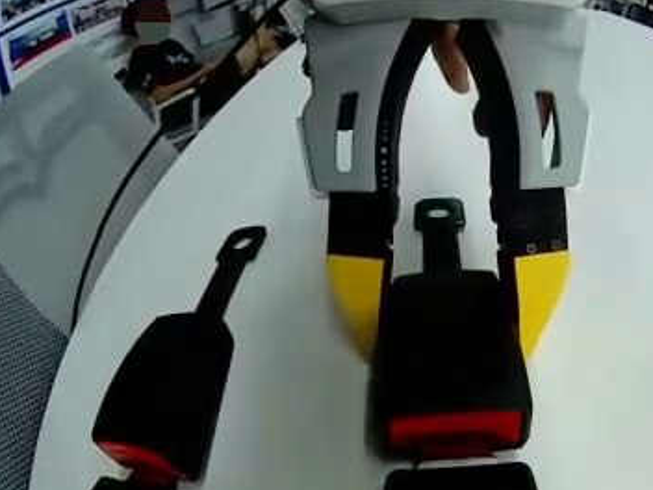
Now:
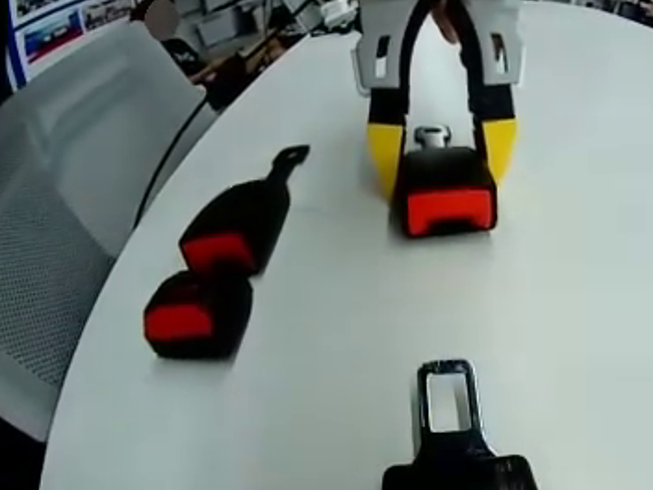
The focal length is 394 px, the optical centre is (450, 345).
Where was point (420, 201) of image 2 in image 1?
[410, 420]
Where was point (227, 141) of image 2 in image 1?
[179, 202]
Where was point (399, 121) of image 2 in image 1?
[380, 248]
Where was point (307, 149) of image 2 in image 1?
[262, 234]
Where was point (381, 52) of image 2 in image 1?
[344, 123]
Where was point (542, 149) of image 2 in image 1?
[582, 244]
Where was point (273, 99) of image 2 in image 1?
[241, 134]
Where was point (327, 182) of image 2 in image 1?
[291, 298]
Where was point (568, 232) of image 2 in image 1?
[621, 422]
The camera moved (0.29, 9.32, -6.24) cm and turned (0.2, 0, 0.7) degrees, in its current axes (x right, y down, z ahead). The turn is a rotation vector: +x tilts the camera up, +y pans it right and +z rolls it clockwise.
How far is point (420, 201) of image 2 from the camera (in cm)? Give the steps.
Same point in image 1: (410, 420)
Lens distortion: too large to triangulate
Estimated depth ~ 18.1 cm
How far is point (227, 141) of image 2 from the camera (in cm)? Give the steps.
Same point in image 1: (179, 202)
Lens distortion: too large to triangulate
Estimated depth ~ 31.4 cm
